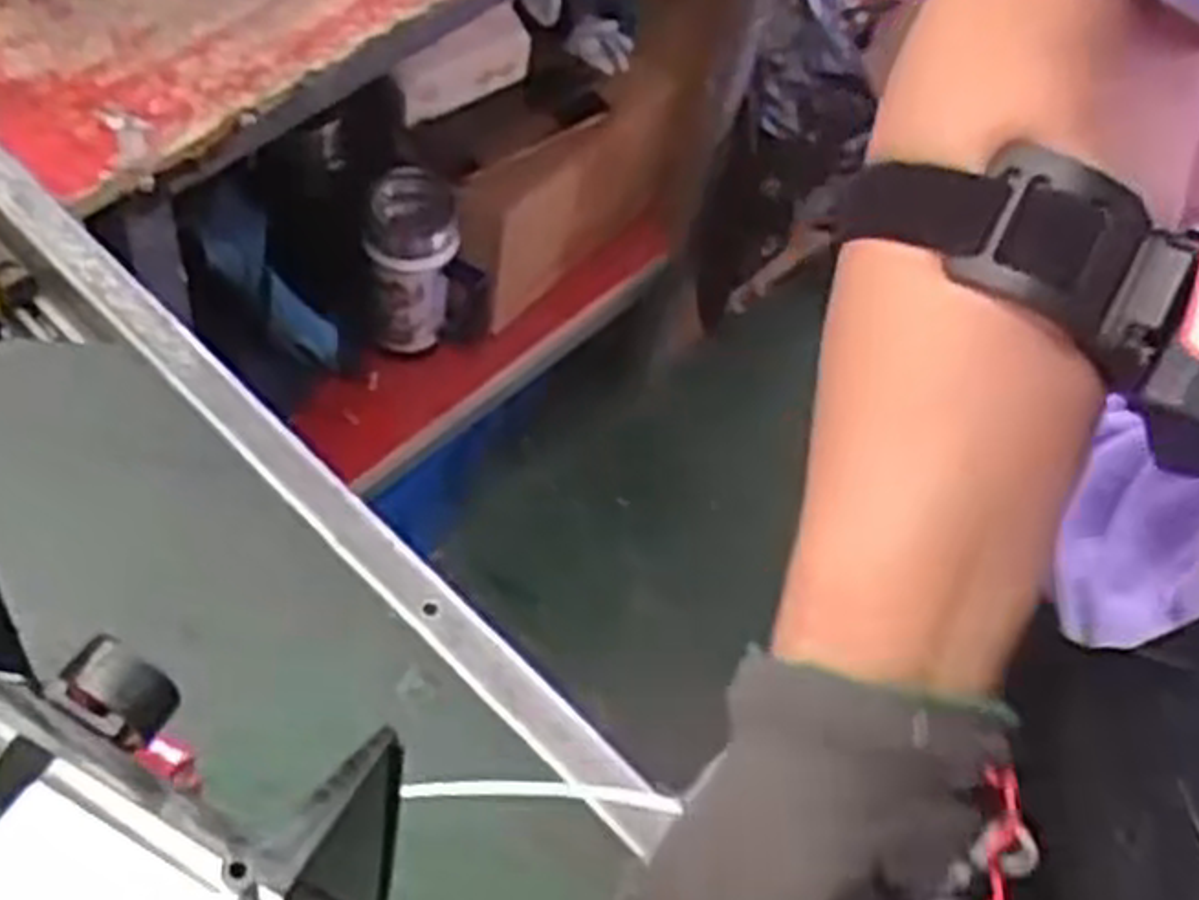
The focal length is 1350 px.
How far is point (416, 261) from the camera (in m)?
1.141
